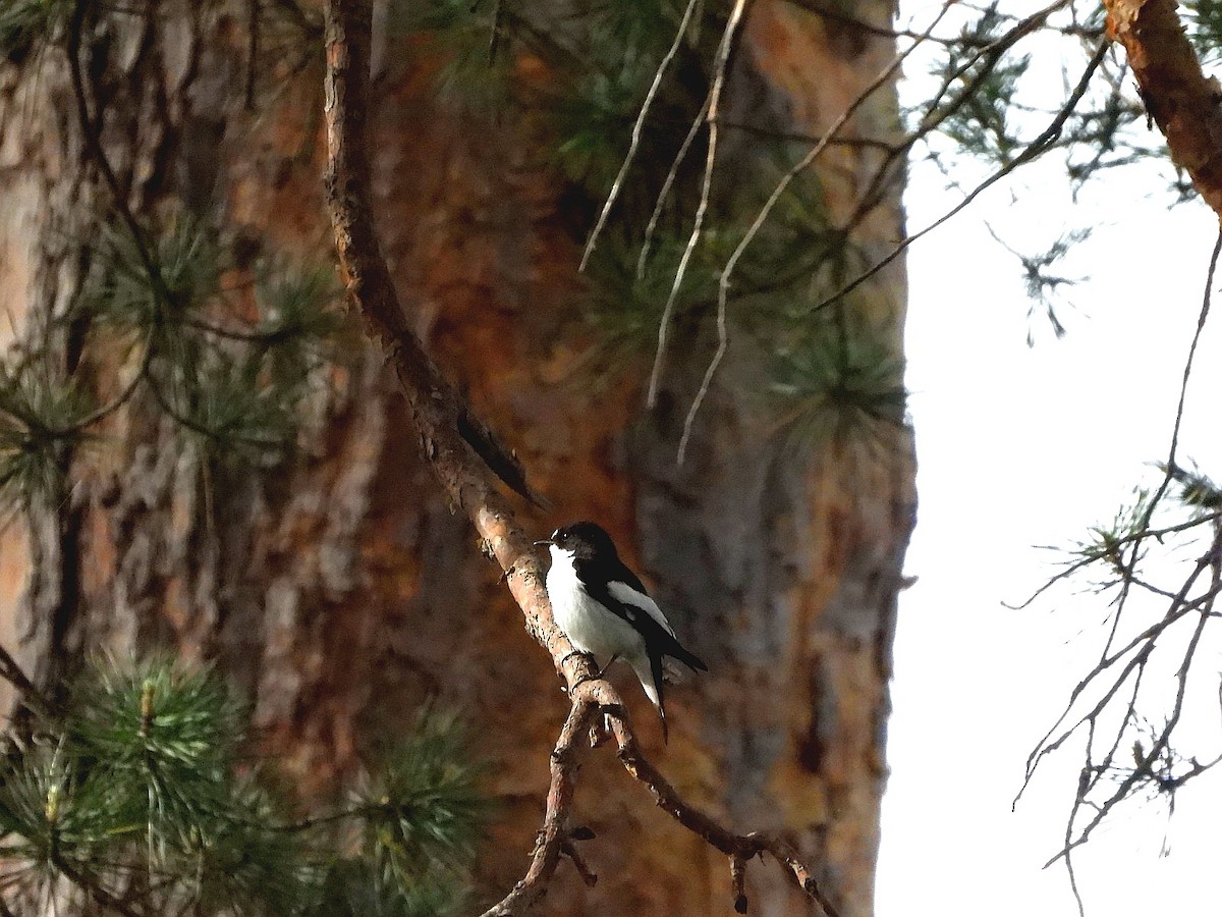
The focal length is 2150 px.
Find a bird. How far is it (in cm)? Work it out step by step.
Pixel: (611, 609)
Edge pixels: (552, 533), (667, 739)
Apparent size = √((667 - 552)² + (739 - 533)²) = 236 px
True size ≈ 13.6 cm
Distance = focal length × true size / apparent size = 2150 × 13.6 / 236 = 123.9 cm
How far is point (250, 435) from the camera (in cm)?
121.9
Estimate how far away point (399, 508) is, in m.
1.297
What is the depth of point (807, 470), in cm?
138.3
